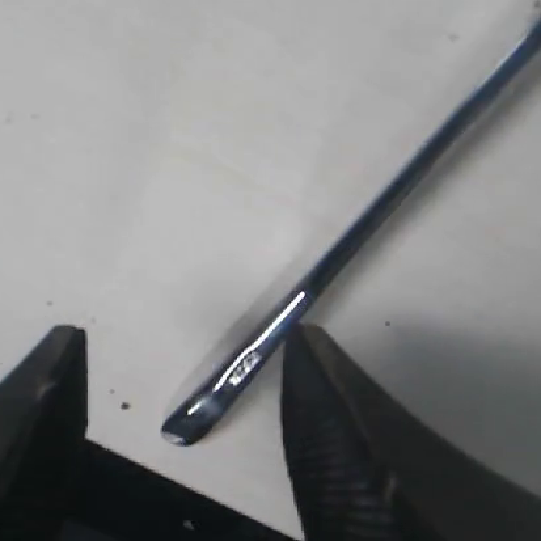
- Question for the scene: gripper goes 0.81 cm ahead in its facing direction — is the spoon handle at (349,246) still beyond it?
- Yes
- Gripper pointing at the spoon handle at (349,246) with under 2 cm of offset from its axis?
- No
